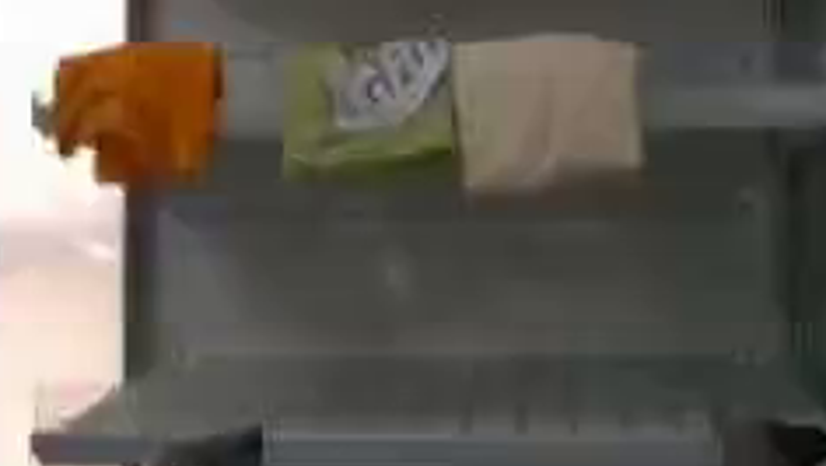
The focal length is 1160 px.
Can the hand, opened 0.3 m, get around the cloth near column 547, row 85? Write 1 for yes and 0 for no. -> 1
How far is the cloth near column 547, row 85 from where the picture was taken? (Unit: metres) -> 1.23 m
